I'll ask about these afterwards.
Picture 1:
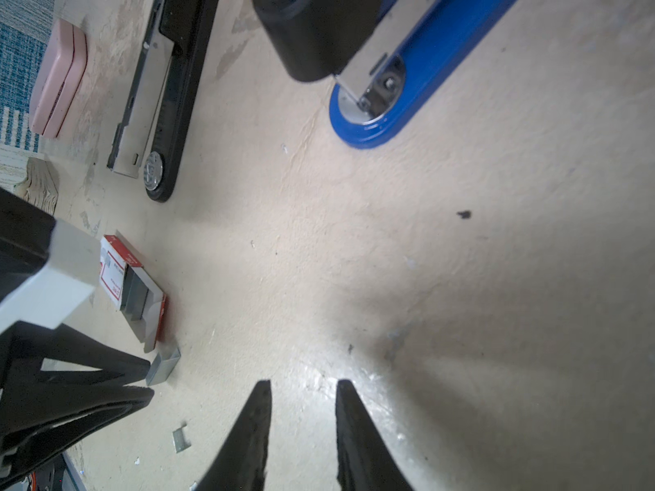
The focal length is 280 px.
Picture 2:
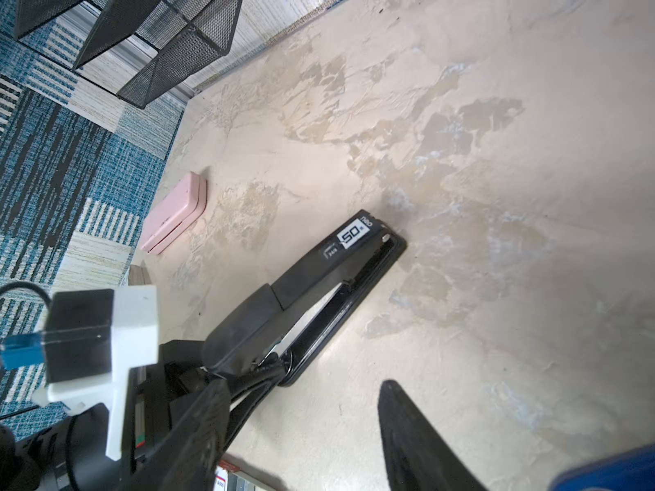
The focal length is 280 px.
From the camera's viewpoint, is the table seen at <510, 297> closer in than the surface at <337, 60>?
yes

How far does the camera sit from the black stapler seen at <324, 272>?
From the lens, the black stapler seen at <324, 272> is about 17.7 cm away.

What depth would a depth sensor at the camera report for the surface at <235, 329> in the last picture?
Relative to the camera, the surface at <235, 329> in the last picture sits at a depth of 17.7 cm.

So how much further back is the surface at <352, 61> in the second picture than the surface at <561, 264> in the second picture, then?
The surface at <352, 61> in the second picture is farther from the camera than the surface at <561, 264> in the second picture by 14.3 cm.

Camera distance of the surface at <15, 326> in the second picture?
From the lens, the surface at <15, 326> in the second picture is about 47.1 cm away.

